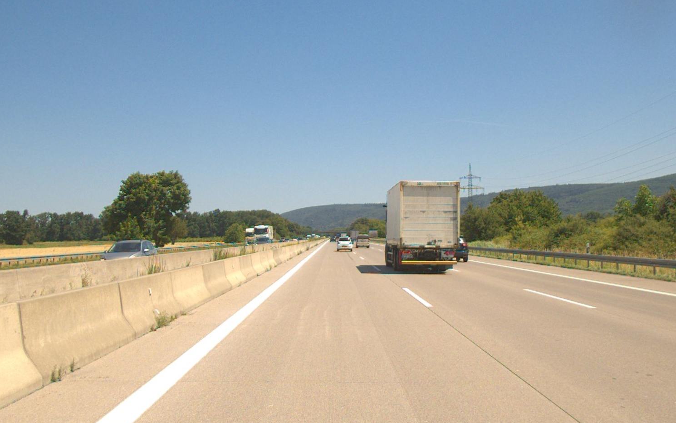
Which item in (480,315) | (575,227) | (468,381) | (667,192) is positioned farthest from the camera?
(575,227)

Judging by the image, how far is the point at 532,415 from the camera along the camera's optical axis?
6.31m

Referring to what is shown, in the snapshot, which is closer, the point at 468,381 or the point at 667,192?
the point at 468,381

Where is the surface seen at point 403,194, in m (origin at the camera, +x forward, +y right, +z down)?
(30.24, 2.69, -0.65)

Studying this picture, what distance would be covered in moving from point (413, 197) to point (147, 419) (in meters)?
24.6

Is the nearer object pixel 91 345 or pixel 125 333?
pixel 91 345

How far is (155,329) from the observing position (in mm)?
11905

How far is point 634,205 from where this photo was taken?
5490cm

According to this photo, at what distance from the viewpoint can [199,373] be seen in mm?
8276

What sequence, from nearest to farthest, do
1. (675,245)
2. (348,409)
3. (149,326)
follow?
(348,409) < (149,326) < (675,245)

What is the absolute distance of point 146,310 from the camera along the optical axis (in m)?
12.1

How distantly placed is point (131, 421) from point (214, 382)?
65.5 inches

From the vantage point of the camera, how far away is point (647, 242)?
5069 cm

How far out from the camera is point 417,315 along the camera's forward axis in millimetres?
14553

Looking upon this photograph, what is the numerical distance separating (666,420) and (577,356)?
3417 millimetres

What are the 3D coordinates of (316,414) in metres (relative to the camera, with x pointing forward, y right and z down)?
(6.39, -0.19, 1.70)

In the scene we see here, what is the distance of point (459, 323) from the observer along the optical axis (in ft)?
43.0

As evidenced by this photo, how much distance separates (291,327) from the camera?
489 inches

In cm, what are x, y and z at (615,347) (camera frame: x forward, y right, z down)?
(1028, 393, 184)

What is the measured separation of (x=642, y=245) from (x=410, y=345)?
4563cm

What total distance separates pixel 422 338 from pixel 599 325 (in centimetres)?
397

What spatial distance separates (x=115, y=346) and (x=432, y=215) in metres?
21.5

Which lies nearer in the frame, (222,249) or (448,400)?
(448,400)
